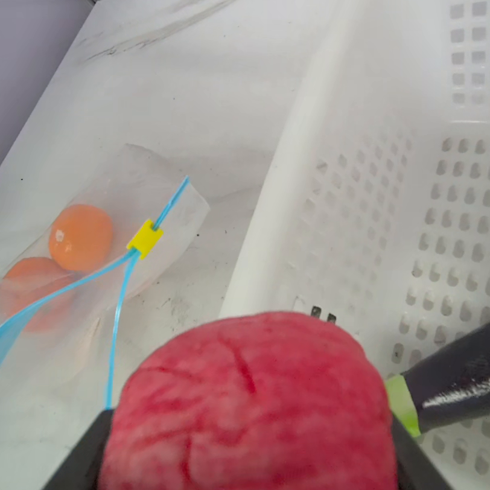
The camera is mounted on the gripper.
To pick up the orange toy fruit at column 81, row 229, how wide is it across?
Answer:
Approximately 0.055 meters
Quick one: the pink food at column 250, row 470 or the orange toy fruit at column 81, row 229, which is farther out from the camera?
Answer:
The orange toy fruit
